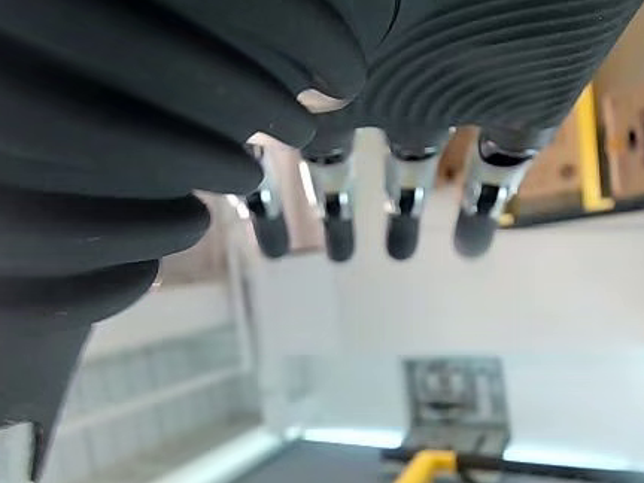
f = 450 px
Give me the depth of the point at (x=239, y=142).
Approximately 7.4 centimeters.
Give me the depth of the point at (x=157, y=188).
Approximately 6.7 centimeters.
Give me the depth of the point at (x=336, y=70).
Approximately 6.9 centimeters.
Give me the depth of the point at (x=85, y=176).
Approximately 5.4 centimeters.
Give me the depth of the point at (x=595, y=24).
Approximately 7.6 centimeters.
